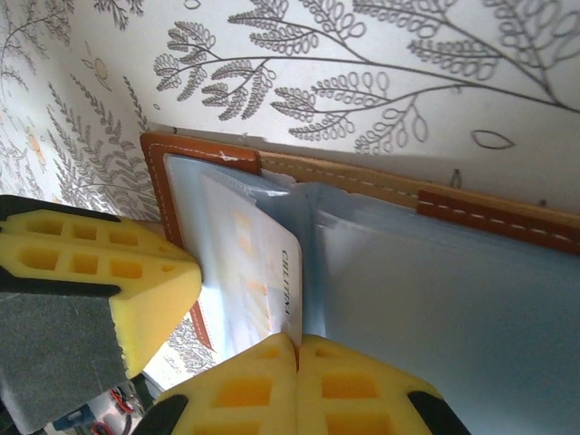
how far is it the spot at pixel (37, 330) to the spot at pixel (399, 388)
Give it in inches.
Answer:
About 3.6 inches.
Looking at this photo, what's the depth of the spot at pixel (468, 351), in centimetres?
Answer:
About 7.3 centimetres.
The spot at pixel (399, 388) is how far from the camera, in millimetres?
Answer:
About 64 millimetres.
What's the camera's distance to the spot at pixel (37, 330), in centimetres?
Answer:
About 9.4 centimetres.
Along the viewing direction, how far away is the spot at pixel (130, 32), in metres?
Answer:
About 0.110 metres.
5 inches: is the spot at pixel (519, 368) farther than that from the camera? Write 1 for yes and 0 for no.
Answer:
0
